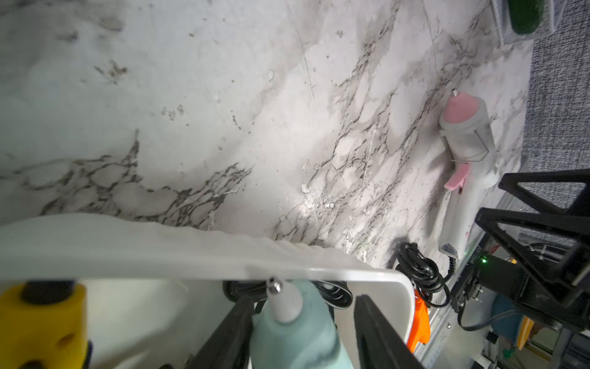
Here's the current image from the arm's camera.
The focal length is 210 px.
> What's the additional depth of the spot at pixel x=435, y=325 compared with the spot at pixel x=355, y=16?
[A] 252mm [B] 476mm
[A] 252mm
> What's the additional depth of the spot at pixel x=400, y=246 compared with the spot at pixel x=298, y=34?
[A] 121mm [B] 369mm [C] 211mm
[A] 121mm
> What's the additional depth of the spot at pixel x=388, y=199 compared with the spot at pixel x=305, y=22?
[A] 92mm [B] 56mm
[A] 92mm
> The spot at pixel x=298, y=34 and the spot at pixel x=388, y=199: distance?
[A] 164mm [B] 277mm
[A] 164mm
